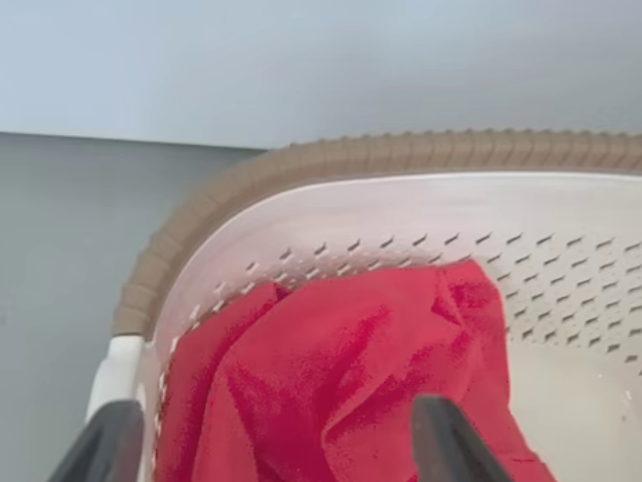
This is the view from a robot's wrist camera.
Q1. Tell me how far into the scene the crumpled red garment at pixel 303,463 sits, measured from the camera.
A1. Roughly 8.2 inches

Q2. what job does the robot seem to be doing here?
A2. handling laundry in a basket

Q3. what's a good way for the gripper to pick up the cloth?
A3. pinch a raised fold and lift

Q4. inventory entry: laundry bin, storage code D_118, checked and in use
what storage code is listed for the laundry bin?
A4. D_118

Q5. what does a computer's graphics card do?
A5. it handles drawing images and video so they can be shown on the screen.

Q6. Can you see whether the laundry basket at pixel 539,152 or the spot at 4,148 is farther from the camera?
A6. The spot at 4,148

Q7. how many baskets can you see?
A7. there's just one basket in view.

